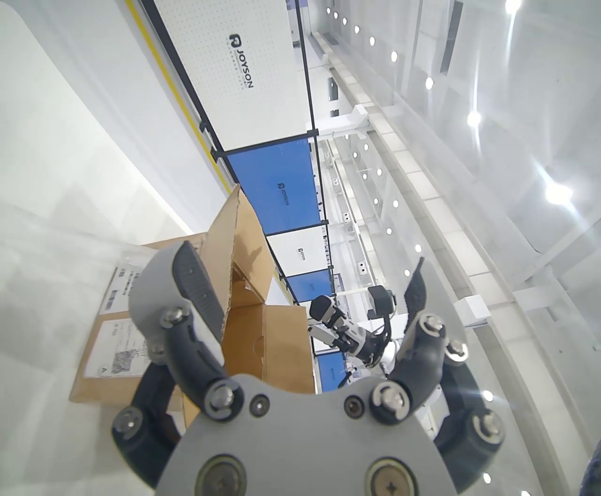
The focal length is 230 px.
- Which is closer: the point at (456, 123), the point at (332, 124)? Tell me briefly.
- The point at (456, 123).
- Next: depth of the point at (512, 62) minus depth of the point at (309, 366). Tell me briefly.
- Looks like 2.66 m.
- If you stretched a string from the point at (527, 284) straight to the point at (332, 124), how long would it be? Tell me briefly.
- Around 6.33 m, point to point.
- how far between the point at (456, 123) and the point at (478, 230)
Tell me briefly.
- Roughly 2.39 m in a straight line.
